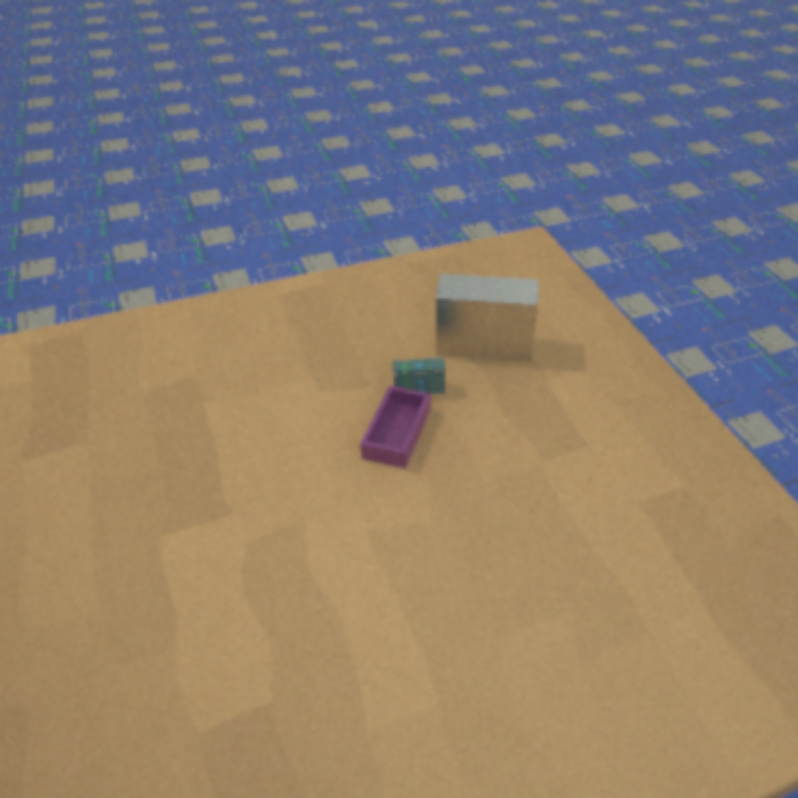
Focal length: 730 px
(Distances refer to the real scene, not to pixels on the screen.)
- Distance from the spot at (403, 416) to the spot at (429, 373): 5.3 centimeters
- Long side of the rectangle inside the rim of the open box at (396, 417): 7.6 centimeters
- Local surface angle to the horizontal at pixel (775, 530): 0 degrees
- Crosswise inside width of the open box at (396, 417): 3.6 centimeters
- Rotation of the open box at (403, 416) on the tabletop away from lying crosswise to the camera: 72 degrees
